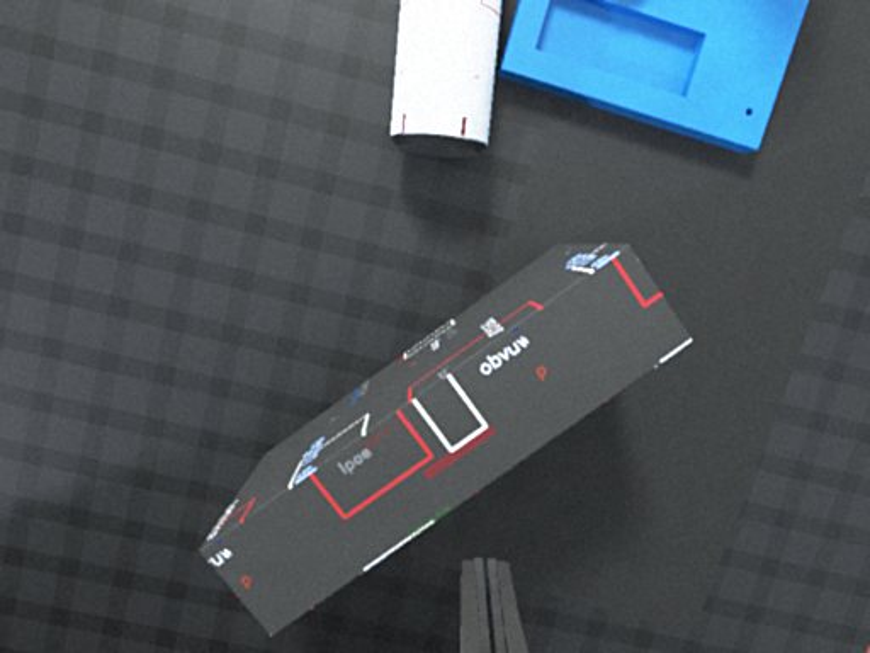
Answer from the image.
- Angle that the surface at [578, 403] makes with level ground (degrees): 0
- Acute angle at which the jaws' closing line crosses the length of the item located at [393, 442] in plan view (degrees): 37
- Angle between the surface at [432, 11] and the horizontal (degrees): 22
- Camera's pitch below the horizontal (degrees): 82
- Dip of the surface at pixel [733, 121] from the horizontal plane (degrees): 0
